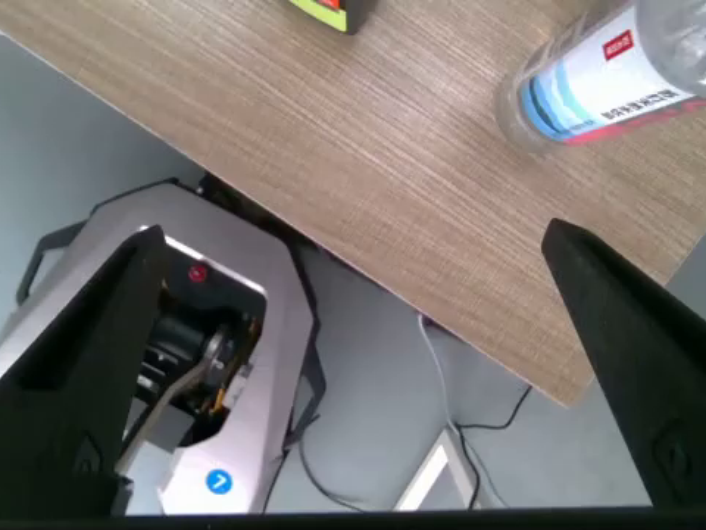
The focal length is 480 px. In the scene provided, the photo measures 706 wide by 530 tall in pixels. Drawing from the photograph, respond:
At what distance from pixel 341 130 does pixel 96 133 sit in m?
0.91

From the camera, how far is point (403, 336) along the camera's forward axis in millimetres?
1132

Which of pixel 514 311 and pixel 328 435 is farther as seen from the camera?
pixel 328 435

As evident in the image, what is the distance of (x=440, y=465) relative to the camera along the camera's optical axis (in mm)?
1185

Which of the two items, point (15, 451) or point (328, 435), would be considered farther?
point (328, 435)

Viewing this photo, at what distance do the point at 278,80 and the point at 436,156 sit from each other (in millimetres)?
114

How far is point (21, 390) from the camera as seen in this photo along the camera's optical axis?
0.231ft

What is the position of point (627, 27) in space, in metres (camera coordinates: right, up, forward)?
(0.096, 0.084, 0.176)

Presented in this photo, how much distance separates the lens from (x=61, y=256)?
2.719 ft

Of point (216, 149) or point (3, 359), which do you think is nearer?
point (216, 149)

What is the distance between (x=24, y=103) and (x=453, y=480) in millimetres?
1312

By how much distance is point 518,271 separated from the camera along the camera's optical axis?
12.93 inches

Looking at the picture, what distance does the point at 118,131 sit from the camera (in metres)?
1.01

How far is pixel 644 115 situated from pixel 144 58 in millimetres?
284

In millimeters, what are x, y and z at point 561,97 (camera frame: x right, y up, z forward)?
(96, 77, 230)

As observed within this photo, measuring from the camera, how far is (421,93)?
315mm

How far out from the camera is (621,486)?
1.23 m

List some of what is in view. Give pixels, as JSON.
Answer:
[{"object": "clear water bottle", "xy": [624, 81]}, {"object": "small dark bottle", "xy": [324, 12]}]
